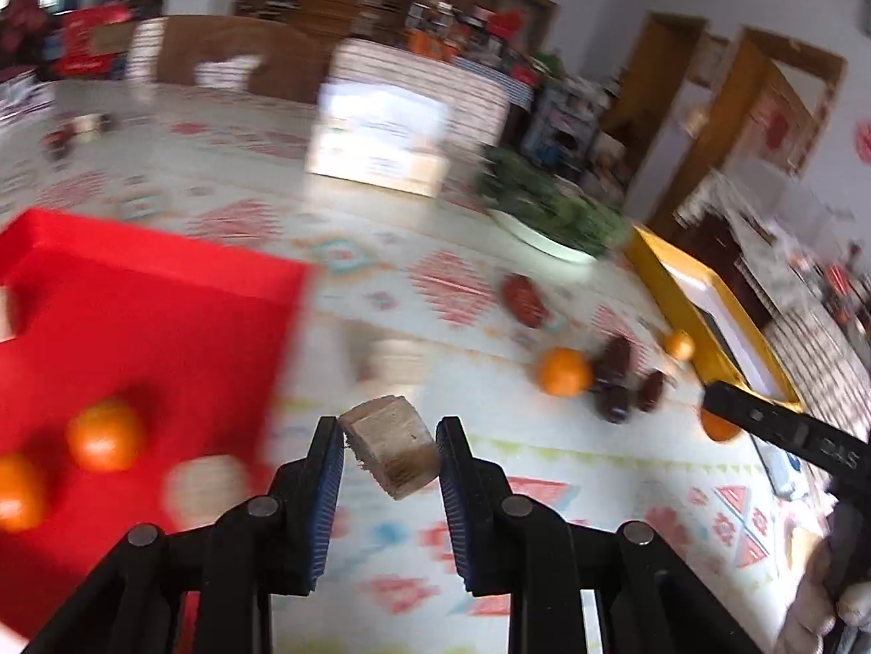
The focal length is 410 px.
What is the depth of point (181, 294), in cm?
23.3
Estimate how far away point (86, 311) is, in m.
0.199
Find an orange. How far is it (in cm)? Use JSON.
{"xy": [104, 436], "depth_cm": 13.1}
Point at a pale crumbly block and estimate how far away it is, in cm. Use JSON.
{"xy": [389, 438], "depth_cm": 10.4}
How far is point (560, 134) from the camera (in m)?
3.468
